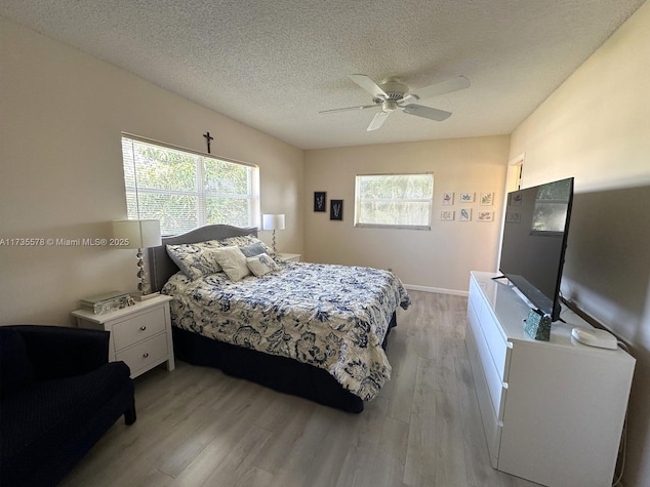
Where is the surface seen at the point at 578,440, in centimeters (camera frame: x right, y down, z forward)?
(124, 96, 133)

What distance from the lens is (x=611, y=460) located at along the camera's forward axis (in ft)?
4.24

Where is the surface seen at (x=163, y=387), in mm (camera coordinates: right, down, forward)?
(-1265, 1125, 2135)

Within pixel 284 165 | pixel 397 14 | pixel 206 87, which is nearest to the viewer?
pixel 397 14

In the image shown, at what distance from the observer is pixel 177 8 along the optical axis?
1.53 metres

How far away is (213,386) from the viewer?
2158 mm

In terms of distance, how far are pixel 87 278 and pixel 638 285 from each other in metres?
3.48

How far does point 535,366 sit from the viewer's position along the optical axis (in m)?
1.35

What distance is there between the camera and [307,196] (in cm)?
529

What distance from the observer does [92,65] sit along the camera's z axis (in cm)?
206

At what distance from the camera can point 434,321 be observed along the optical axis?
339 centimetres

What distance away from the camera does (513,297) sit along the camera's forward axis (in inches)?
80.1

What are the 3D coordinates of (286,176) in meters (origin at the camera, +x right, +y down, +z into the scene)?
(-0.66, -1.15, 4.69)

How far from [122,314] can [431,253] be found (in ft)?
13.5

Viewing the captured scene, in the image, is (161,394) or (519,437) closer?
(519,437)

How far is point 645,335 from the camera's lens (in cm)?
127

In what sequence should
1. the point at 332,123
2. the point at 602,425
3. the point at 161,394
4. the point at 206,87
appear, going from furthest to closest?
the point at 332,123 > the point at 206,87 > the point at 161,394 > the point at 602,425

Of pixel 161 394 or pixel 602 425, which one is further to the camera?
pixel 161 394

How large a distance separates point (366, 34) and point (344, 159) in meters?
3.19

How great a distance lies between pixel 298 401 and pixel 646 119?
8.64 ft

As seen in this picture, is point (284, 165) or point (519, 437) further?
point (284, 165)

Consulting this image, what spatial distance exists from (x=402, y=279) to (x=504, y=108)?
2.84m

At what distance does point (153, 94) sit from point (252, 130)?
1.44m
